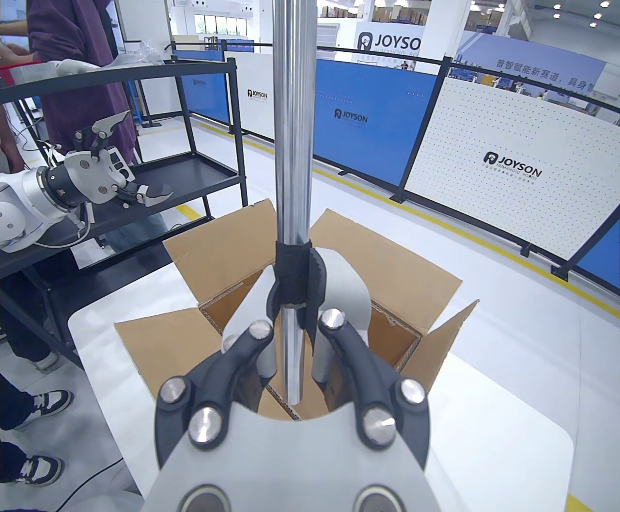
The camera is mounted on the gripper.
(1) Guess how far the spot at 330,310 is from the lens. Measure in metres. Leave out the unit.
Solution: 0.088
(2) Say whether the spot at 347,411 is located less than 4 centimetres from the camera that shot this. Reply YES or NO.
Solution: NO
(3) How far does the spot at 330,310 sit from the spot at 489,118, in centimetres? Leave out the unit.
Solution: 233.2
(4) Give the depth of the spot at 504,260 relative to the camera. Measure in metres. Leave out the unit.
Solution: 1.759
